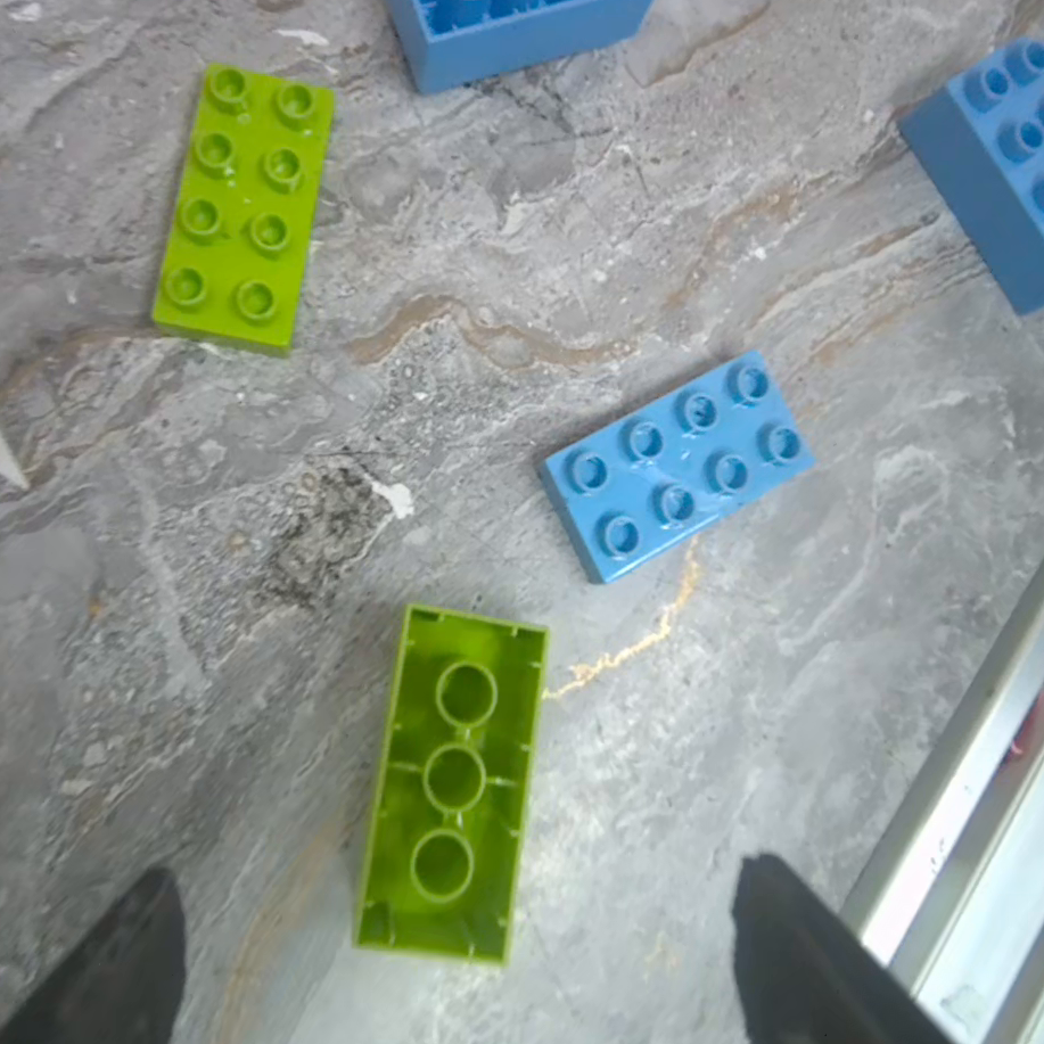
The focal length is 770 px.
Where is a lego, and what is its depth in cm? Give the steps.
Location: (247, 207)
Edge pixels: (219, 339), (271, 75)
Apparent span = √((271 − 219)² + (339 − 75)²) = 269 px
Real span ≈ 6.4 cm
Distance from the camera = focal length × real span / apparent span = 770 × 6.4 / 269 = 18.3 cm
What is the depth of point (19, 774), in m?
0.17
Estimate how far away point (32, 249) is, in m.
0.18
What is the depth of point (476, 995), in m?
0.17
